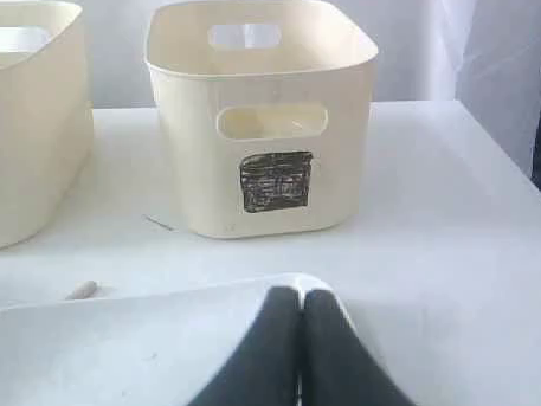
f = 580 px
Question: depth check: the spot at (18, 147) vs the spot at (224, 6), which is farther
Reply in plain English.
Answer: The spot at (224, 6).

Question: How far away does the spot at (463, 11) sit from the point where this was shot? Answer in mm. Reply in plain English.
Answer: 702 millimetres or so.

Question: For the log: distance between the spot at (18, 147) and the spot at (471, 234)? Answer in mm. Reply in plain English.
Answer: ~359 millimetres

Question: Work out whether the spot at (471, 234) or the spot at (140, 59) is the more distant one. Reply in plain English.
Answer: The spot at (140, 59) is the farther one.

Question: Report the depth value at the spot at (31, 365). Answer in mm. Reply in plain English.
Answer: The camera is 359 millimetres from the spot at (31, 365).

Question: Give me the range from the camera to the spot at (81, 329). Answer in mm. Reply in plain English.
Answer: Close to 381 millimetres.

